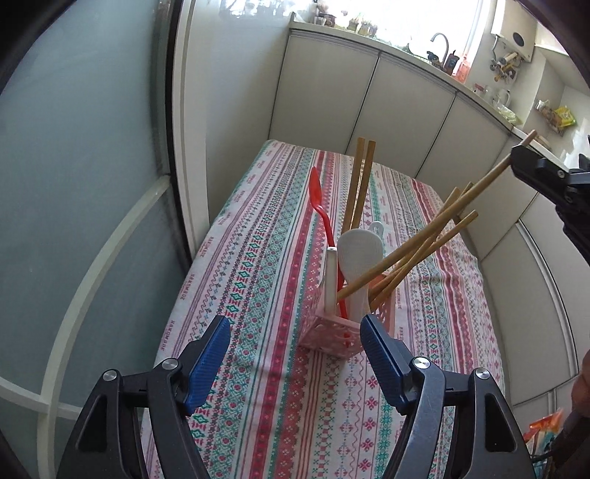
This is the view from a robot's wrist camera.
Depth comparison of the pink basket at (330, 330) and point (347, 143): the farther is point (347, 143).
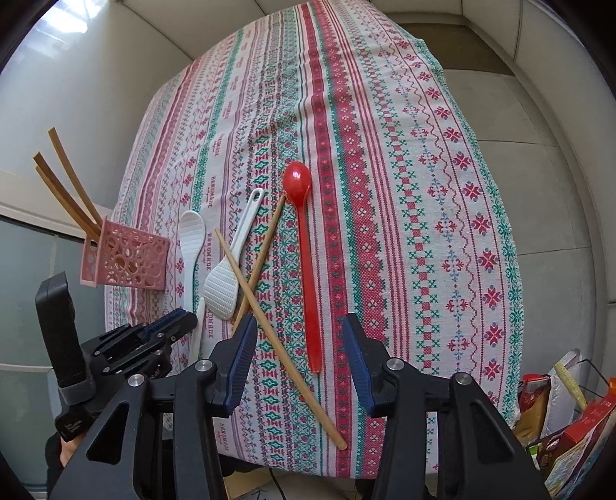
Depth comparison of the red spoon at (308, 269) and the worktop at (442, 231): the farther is the red spoon.
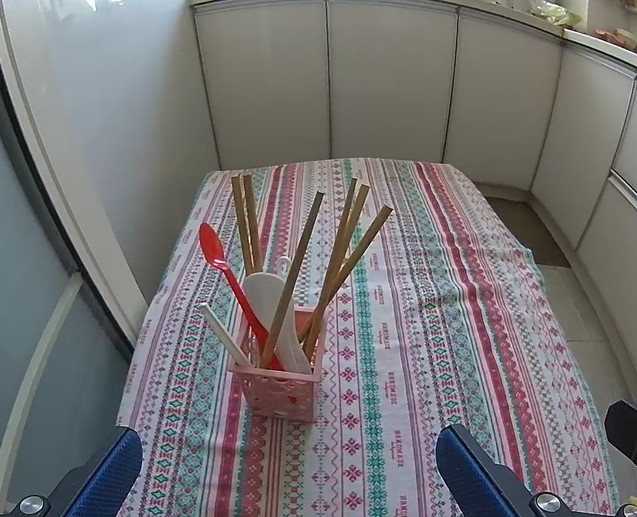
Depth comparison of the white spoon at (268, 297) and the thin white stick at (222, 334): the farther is the white spoon.
